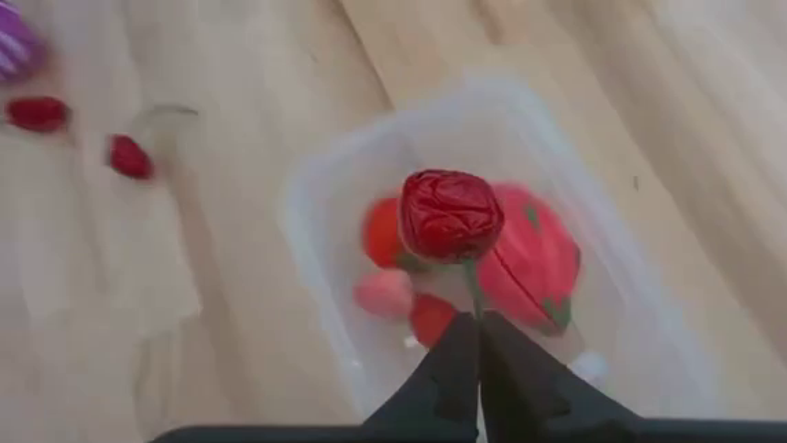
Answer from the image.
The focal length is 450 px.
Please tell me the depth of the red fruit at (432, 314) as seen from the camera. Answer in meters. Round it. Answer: approximately 0.20 meters
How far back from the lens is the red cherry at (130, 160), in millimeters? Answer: approximately 250 millimeters
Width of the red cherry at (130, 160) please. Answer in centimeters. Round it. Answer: approximately 2 centimeters
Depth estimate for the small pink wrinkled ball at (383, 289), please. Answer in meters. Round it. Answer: approximately 0.19 meters
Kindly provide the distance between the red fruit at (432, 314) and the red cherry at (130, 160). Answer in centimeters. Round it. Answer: approximately 20 centimeters
